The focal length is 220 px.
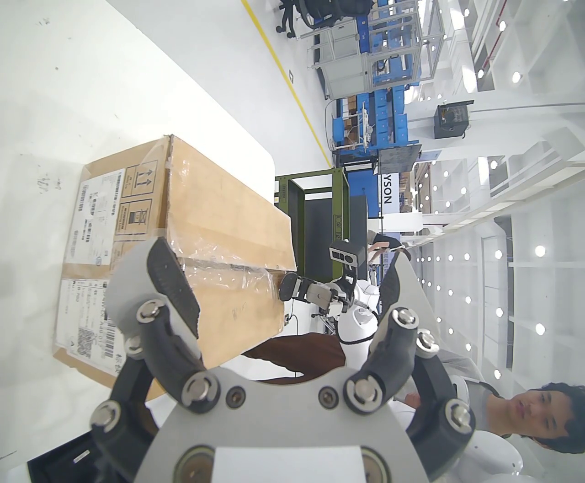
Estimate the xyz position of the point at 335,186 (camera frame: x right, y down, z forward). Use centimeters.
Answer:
(27.1, -31.2, 116.8)

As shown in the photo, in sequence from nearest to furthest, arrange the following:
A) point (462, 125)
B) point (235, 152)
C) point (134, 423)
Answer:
1. point (134, 423)
2. point (235, 152)
3. point (462, 125)

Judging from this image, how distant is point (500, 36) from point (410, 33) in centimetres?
209.4

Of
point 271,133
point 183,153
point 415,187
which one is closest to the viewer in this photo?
point 183,153

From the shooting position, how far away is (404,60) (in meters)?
3.704

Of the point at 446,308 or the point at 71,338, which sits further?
the point at 446,308

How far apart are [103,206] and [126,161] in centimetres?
5.3

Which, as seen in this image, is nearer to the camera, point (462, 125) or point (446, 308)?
point (462, 125)

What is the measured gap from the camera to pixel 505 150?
3858 millimetres

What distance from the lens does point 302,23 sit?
2665 mm

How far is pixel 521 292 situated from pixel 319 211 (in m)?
5.071

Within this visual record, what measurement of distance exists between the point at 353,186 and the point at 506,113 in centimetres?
308.5

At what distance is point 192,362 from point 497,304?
20.620ft

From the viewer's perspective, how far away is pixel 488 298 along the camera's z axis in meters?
4.500

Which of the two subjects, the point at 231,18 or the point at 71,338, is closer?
the point at 71,338

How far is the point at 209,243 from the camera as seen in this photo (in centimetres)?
24.1

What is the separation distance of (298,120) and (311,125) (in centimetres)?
60.9

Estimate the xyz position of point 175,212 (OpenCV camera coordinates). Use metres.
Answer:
(-0.102, -0.030, 0.200)

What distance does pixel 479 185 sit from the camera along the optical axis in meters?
4.630

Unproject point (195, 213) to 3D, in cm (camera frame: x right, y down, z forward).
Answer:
(-9.2, -3.2, 22.3)

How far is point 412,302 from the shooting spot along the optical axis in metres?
0.092

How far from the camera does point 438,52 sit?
3.162m

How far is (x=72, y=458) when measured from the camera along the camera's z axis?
0.242 metres
